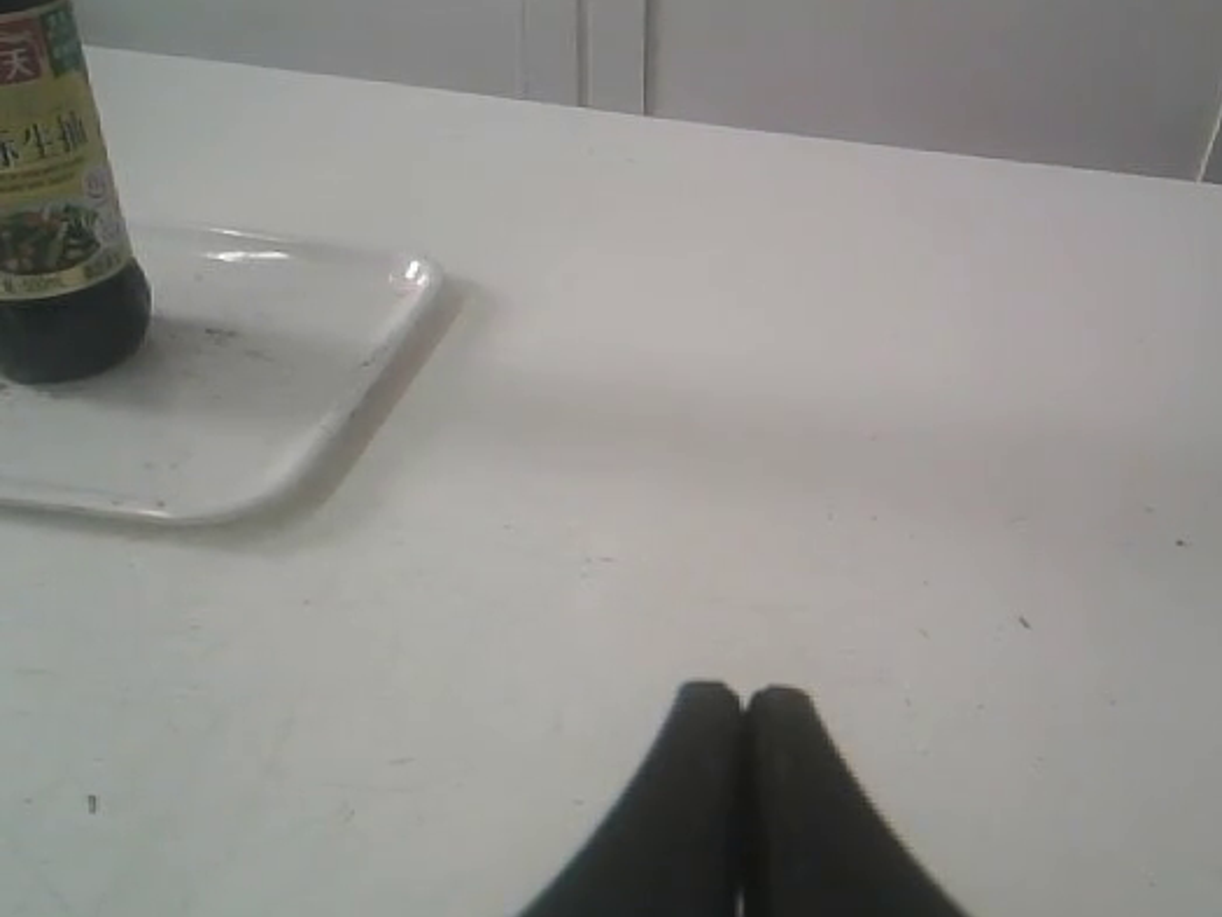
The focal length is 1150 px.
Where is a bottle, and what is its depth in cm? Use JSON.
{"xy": [75, 292], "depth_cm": 41.0}
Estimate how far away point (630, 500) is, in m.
0.398
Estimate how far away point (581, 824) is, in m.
0.290
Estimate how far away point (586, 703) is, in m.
0.323
